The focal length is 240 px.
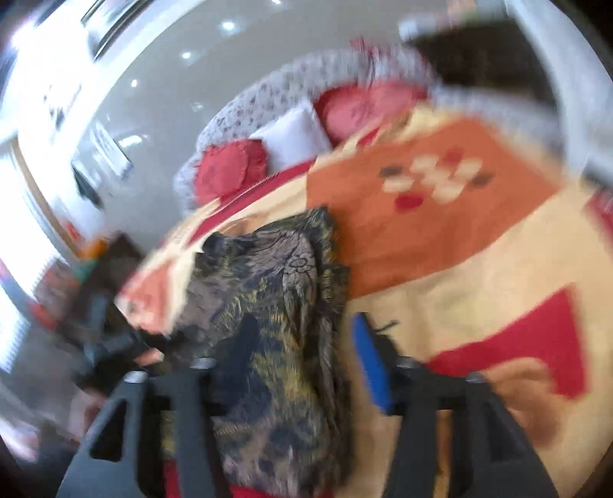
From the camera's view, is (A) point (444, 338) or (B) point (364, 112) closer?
(A) point (444, 338)

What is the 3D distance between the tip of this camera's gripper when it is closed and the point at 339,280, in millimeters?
88

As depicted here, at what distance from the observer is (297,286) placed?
0.188m

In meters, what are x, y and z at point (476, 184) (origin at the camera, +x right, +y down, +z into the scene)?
(0.193, -0.083, 0.208)

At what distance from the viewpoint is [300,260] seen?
212 mm

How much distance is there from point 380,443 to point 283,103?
1.027 metres

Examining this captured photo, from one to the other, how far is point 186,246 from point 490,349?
0.534m

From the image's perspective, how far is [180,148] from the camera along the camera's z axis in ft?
3.896

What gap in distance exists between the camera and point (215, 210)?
23.09 inches

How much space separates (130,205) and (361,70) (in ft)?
5.807

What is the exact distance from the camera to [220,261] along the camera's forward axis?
0.294 m

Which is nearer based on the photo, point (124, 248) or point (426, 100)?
point (426, 100)

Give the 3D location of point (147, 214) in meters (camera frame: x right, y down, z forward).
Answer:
(-1.208, -0.322, 1.471)

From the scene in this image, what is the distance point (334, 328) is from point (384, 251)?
8.9 centimetres

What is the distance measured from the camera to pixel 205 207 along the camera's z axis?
0.629m

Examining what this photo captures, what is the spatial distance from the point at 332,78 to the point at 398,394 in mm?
1014

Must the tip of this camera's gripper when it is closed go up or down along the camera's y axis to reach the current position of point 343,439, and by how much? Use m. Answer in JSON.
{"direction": "down", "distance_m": 0.085}

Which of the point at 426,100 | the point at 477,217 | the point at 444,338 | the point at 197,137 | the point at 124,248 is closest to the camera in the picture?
the point at 444,338

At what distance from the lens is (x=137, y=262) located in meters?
1.671

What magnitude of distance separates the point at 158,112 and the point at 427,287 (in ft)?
5.261

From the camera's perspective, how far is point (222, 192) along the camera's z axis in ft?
2.560

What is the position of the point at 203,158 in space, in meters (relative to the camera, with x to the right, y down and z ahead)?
(-0.479, -0.458, 0.944)

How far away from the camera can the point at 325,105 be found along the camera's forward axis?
2.518 feet

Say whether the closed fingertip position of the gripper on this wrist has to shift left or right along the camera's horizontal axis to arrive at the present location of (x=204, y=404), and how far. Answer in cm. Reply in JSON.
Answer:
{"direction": "left", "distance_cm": 3.3}

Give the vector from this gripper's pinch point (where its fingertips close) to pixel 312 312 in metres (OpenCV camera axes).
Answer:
(0.003, 0.007, 0.052)

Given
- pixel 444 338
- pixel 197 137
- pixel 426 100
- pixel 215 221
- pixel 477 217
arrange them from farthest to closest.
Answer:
pixel 197 137 > pixel 426 100 > pixel 215 221 > pixel 477 217 > pixel 444 338

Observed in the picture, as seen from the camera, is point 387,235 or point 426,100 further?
point 426,100
